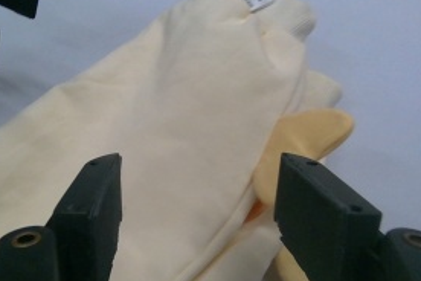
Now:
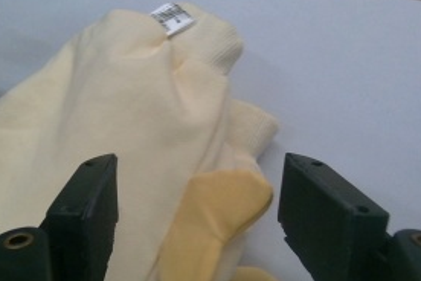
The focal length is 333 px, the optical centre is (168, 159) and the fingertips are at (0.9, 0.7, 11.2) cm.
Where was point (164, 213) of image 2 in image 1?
[255, 147]
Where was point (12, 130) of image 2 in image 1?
[113, 85]
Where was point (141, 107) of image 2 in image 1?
[235, 63]
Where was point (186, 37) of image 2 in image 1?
[268, 12]
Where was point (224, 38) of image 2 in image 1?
[301, 14]
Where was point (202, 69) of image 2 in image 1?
[284, 36]
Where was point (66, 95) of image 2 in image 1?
[160, 57]
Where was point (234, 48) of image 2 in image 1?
[308, 22]
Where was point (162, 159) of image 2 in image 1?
[254, 104]
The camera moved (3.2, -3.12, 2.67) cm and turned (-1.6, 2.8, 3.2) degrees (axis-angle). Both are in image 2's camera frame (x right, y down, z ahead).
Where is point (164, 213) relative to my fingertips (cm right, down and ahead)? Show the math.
Same point in image 1: (255, 147)
Lens distortion: small
Without the rotation = (255, 147) rotated by (1.6, -2.8, -3.2) degrees = (237, 134)
Parallax in y = 134 - 213 = -79 px
Pixels from centre = 134 - 159 = -25 px
Depth = (focal length · move down - pixels from centre · move ahead) / parallax = (333 · (-3.12) - (-25) · 2.67) / (-79) = (-1038.96 - (-66.75)) / (-79) = -972.21 / (-79) = 12.3 cm
Right of the camera = (x - centre x) · depth / focal length = (164 - 168) · 12.3 / 333 = -0.1 cm
Down from the camera = (y - centre y) · depth / focal length = (213 - 159) · 12.3 / 333 = 2.0 cm
Offset = (right, down, depth) - fingertips = (-0.1, 2.0, 12.3) - (0.9, 0.7, 11.2) = (-1.0, 1.3, 1.1) cm
Would the fingertips close on that exact spot? maybe
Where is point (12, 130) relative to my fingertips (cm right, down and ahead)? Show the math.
Same point in image 1: (113, 85)
Lens distortion: small
Without the rotation = (113, 85) rotated by (1.6, -2.8, -3.2) degrees = (91, 78)
Parallax in x = 91 - 12 = 79 px
Pixels from centre = 91 - 168 = -77 px
Depth = (focal length · move right - pixels from centre · move ahead) / parallax = (333 · 3.2 - (-77) · 2.67) / 79 = (1065.6 - (-205.59)) / 79 = 1271.19 / 79 = 16.1 cm
Right of the camera = (x - centre x) · depth / focal length = (12 - 168) · 16.1 / 333 = -7.5 cm
Down from the camera = (y - centre y) · depth / focal length = (130 - 159) · 16.1 / 333 = -1.4 cm
Offset = (right, down, depth) - fingertips = (-7.5, -1.4, 16.1) - (0.9, 0.7, 11.2) = (-8.4, -2.1, 4.9) cm
Would the fingertips close on that exact spot? no
